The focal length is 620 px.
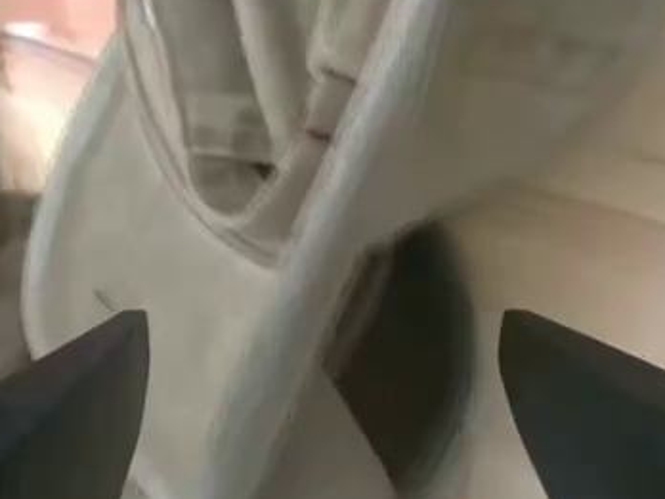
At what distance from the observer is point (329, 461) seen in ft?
0.50

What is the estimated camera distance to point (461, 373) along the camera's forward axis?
214mm

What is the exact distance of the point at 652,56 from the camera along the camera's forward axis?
14.7 cm

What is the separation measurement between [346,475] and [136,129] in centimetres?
12.5

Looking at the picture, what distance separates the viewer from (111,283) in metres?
0.20

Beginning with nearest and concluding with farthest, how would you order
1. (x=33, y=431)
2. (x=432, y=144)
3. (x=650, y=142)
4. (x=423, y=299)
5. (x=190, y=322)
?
(x=33, y=431) → (x=432, y=144) → (x=650, y=142) → (x=190, y=322) → (x=423, y=299)

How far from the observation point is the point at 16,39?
1.381 feet

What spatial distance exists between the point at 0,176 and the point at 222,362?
459mm

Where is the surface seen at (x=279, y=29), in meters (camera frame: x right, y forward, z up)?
(-0.014, 0.163, 0.059)

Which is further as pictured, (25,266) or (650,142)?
(25,266)

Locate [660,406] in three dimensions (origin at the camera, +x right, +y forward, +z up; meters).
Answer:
(0.037, 0.075, -0.018)

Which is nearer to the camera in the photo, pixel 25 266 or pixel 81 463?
pixel 81 463

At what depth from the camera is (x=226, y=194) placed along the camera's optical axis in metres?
0.18

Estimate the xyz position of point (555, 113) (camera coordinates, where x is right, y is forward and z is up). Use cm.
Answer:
(4.9, 14.1, 3.0)

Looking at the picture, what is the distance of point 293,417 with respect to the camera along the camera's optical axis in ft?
0.50

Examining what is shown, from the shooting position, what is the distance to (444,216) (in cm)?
20.0

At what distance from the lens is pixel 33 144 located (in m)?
0.45

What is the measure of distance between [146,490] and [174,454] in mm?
15

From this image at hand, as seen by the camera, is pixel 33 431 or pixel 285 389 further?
pixel 285 389

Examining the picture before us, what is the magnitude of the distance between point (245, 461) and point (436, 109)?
87 millimetres

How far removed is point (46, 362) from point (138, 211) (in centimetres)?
12.5

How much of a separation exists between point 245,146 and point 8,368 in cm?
10.6

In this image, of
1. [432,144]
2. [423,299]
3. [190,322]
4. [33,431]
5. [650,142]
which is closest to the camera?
[33,431]
